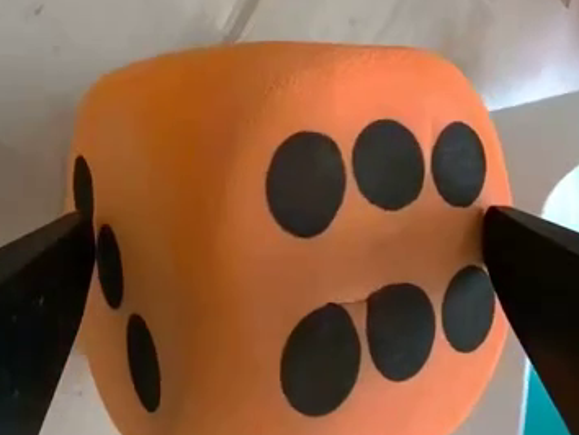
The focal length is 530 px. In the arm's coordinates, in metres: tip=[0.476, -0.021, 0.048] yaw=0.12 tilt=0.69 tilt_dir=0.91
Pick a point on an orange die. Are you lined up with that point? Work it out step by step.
Orange die: pixel (278, 234)
Where the gripper would land, going straight down: (303, 239)
Gap right in the picture ≈ -0.020 m
Gap up in the picture ≈ 0.002 m
Picture right, in the arm's axes = (cos(yaw), sin(yaw)) = (cos(0.12), sin(0.12)) = (0.993, 0.120)
Picture up, in the arm's axes = (-sin(yaw), cos(yaw)) = (-0.120, 0.993)
Move = gap right · picture right + gap up · picture up = -0.020 · (0.993, 0.120) + 0.002 · (-0.120, 0.993) = (-0.020, 0.000) m
New position = tip + move = (0.476, -0.021) + (-0.020, 0.000) = (0.456, -0.021) m
Distance to move = √((-0.020)² + 0.000²) = 0.02000 m
Lined up (within 0.02 m)? 0.02000 ≥ 0.02, so no
